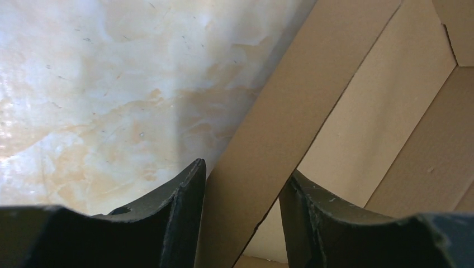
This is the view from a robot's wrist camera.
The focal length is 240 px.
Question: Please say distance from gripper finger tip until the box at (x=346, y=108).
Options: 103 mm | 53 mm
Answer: 103 mm

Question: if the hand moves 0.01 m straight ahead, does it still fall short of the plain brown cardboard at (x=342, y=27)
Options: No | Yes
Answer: Yes

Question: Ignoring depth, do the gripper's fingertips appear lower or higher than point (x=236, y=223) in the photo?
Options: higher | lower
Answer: higher

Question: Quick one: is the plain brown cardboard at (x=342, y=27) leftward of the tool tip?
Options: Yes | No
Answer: No

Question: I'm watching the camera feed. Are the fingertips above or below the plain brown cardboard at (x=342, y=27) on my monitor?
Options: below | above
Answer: below

